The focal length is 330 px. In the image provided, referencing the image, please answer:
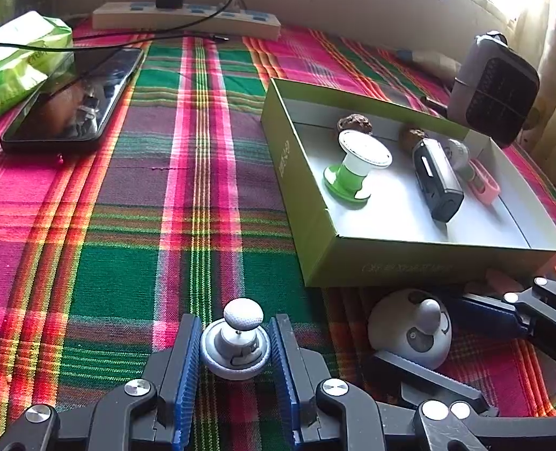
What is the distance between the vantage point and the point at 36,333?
0.100 metres

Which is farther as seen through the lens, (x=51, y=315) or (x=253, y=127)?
(x=253, y=127)

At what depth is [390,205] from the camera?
0.208m

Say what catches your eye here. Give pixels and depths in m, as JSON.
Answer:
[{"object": "power strip", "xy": [186, 18], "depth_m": 0.355}, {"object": "phone", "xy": [73, 104], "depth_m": 0.189}, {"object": "small grey fan", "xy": [494, 88], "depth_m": 0.312}, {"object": "small grey knob-topped disc", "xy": [235, 344], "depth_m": 0.102}]

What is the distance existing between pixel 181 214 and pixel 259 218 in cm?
4.0

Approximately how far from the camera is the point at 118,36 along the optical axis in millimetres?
325

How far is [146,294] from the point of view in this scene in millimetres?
128

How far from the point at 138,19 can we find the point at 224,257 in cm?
37.4

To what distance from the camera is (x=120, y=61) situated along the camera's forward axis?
241mm

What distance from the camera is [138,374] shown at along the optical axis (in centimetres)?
10.5

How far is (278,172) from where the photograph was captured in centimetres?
19.4

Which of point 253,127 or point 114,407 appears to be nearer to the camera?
point 114,407

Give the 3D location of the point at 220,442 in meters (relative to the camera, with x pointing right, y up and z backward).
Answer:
(-0.018, -0.077, -0.098)

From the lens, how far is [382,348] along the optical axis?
130 mm

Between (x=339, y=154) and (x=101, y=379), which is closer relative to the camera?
(x=101, y=379)

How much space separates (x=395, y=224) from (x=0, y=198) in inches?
9.22

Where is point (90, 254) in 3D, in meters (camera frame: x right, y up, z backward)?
(-0.084, -0.013, -0.132)

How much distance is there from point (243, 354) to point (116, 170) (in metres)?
0.128
